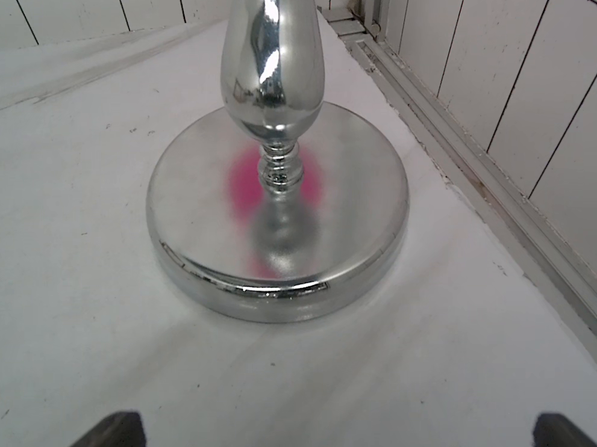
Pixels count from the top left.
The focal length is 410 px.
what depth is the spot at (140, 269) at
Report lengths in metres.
Around 0.223 meters.
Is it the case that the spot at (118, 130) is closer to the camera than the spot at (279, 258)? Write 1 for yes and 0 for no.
0
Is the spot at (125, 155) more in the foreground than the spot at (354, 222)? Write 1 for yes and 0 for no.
0
